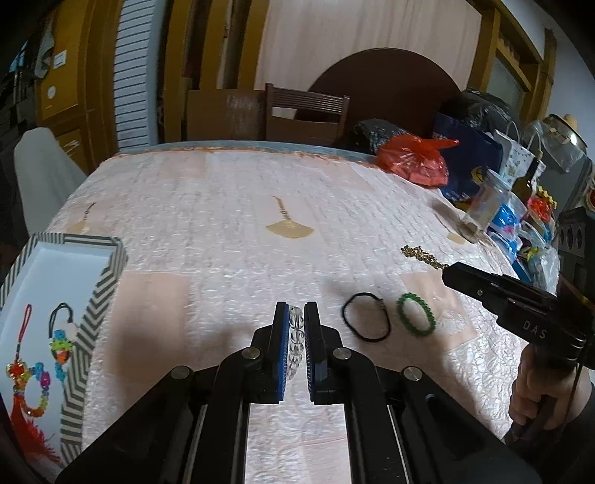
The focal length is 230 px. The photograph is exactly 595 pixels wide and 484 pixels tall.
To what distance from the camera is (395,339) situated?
23.6 cm

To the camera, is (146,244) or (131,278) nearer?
(131,278)

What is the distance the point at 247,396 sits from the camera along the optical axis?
0.192 ft

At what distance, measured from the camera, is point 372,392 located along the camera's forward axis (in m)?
0.057

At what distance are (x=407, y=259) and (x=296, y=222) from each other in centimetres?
19.2

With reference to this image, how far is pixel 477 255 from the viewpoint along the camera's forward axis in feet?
1.327

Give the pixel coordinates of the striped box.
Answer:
(94, 298)

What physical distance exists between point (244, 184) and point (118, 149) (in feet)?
3.229

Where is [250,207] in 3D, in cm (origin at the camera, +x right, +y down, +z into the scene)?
(-7.7, -7.1, 37.0)

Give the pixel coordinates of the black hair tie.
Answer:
[366,316]

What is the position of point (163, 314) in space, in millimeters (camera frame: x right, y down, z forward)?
(-144, 68, 208)

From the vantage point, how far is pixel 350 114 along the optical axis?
3.316 feet

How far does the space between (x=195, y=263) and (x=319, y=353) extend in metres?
0.234

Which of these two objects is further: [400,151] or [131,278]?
[400,151]

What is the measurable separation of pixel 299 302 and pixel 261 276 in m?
0.056

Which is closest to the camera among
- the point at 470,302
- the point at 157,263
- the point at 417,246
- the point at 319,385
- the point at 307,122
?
the point at 319,385

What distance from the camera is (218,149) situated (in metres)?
0.538

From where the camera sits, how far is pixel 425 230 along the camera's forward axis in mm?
428

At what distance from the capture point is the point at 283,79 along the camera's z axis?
3.050ft
